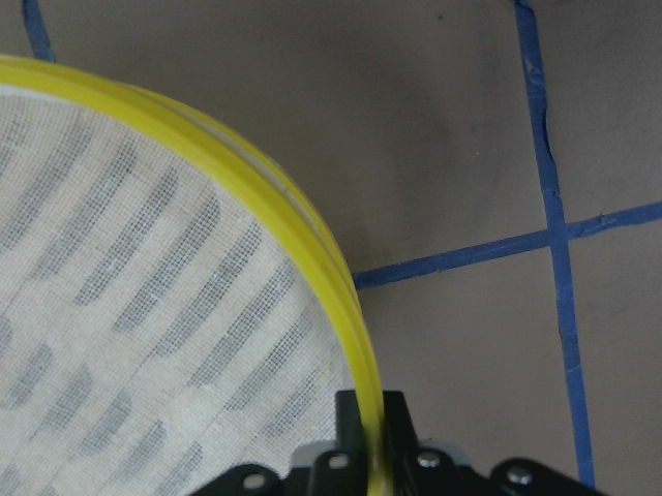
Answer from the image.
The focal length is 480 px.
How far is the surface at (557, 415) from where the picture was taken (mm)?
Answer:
Roughly 289 mm.
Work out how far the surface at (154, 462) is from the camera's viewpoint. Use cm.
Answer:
16.8 cm from the camera.
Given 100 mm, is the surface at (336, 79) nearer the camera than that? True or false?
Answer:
False
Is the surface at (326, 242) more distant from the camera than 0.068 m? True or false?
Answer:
True
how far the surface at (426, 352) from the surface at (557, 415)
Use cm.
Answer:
The distance is about 9.2 cm.
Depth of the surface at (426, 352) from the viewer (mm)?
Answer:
Approximately 277 mm.
